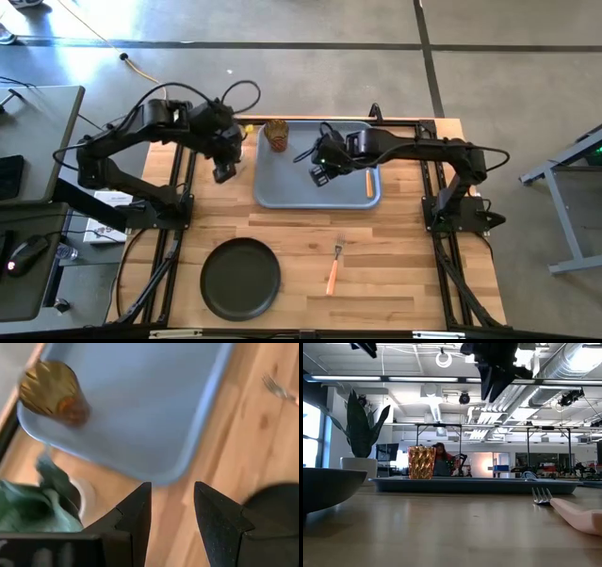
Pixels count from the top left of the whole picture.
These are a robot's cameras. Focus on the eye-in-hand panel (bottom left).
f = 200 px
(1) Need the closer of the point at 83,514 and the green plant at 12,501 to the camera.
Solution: The green plant at 12,501
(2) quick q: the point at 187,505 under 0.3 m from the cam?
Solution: No
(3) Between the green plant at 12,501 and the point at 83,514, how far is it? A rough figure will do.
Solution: Around 0.13 m
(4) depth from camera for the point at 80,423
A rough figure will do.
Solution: Around 0.41 m
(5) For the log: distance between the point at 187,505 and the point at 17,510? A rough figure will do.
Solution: Around 0.28 m
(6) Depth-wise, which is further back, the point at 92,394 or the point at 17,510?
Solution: The point at 92,394
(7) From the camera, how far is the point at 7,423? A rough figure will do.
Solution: Around 0.40 m
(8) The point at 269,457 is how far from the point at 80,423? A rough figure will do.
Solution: Around 0.40 m
